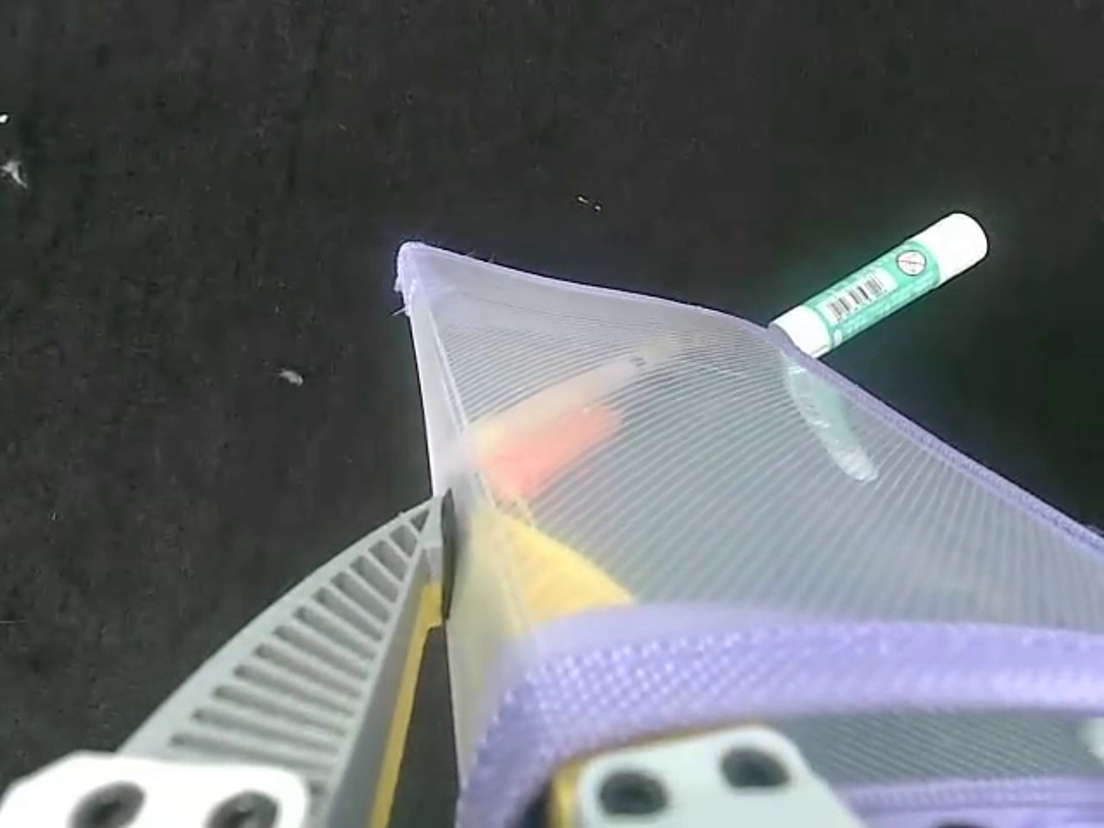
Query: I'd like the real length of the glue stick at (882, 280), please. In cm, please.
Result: ~8.4 centimeters.
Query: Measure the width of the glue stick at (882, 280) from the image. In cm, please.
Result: ~2.0 centimeters.
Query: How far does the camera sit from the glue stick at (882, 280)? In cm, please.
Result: ~29.2 centimeters.
